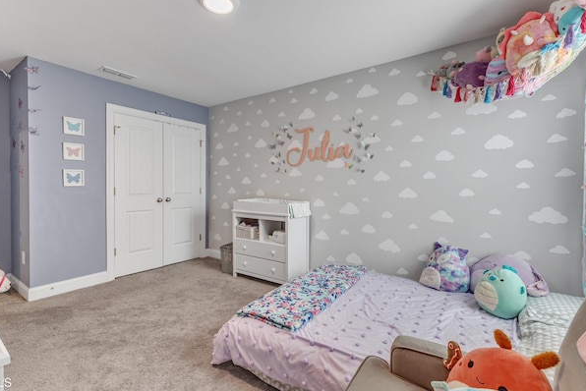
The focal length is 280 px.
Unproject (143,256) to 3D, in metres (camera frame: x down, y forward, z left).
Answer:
(0.77, 3.51, 1.89)

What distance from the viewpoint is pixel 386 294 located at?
2112 mm

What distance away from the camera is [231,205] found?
13.0 feet

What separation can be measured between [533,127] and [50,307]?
427cm

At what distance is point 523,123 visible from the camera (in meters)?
2.07

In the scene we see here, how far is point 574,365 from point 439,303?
4.59 ft

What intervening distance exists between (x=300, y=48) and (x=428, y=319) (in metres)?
2.29

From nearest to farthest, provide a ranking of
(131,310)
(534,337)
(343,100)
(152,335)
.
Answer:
(534,337) < (152,335) < (131,310) < (343,100)

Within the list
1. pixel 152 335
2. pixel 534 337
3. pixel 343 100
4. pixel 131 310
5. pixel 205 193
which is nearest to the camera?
pixel 534 337

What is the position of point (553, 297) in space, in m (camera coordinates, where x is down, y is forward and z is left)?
(0.67, 1.82, -1.72)

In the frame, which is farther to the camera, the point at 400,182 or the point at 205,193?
the point at 205,193

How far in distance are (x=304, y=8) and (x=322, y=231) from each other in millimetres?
2105

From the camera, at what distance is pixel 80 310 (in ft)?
8.04

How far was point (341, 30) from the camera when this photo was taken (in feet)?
6.93

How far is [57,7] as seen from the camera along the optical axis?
1847 millimetres

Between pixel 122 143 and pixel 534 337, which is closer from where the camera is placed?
pixel 534 337

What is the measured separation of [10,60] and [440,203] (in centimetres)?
427

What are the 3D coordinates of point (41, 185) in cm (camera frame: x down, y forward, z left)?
(-10, 270, 244)

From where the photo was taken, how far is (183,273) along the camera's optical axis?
3468 mm

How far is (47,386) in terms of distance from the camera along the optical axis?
1.55m

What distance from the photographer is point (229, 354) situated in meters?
1.70

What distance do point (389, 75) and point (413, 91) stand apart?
0.30 metres

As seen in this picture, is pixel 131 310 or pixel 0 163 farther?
pixel 0 163
